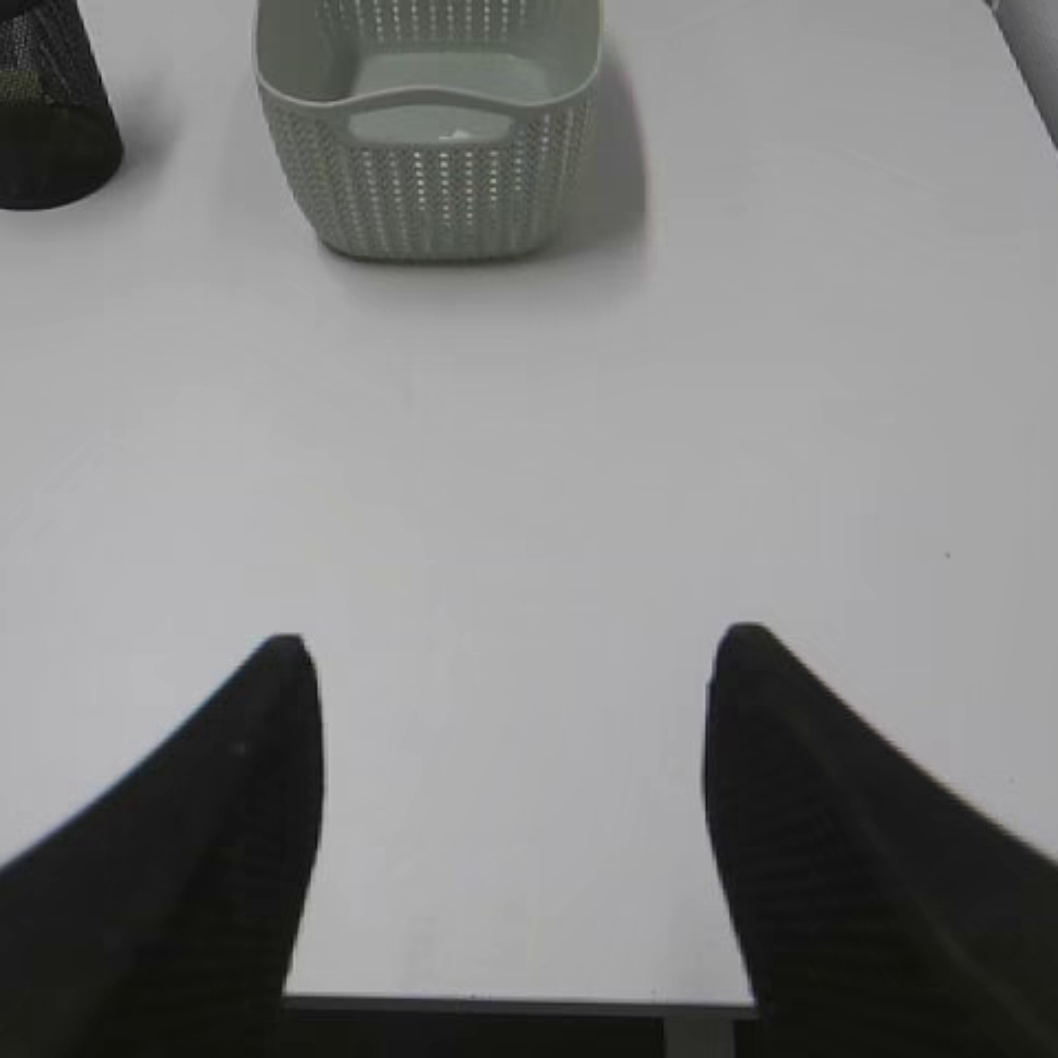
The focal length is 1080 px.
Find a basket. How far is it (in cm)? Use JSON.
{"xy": [378, 148], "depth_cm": 43.2}
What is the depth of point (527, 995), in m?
0.302
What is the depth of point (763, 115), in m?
0.559
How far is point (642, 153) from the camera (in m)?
0.541
